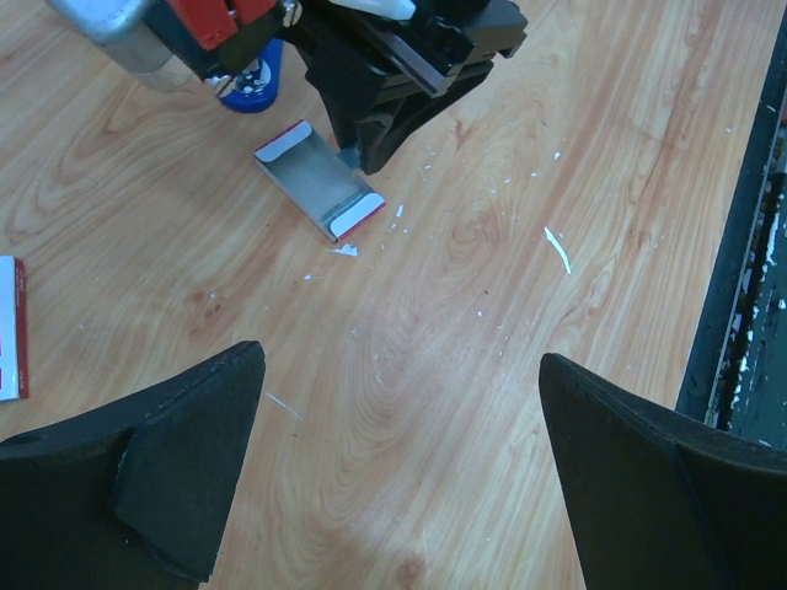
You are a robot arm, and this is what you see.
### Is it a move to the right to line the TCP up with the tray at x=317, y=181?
No

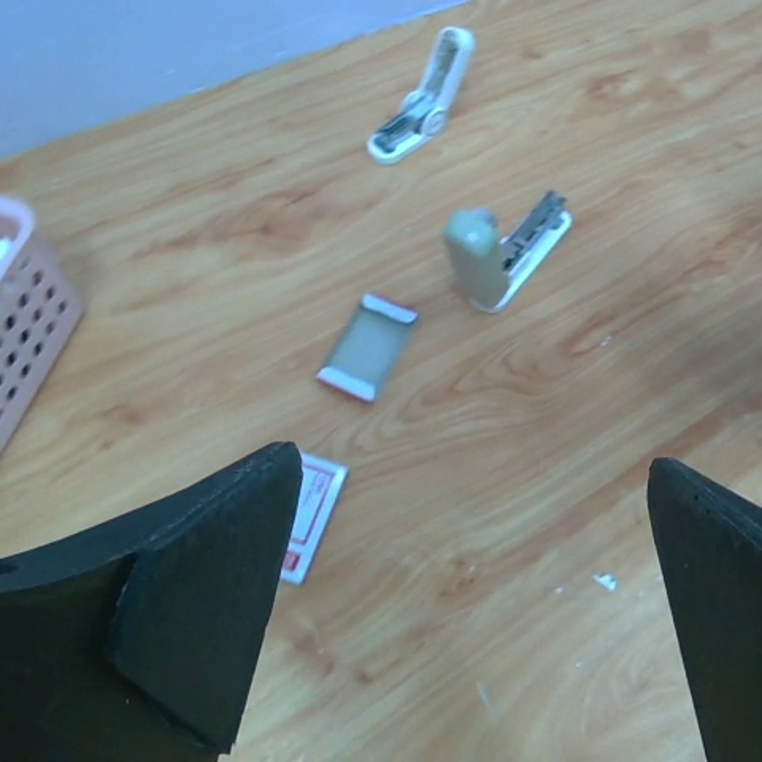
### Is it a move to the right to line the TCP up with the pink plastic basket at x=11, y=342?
No

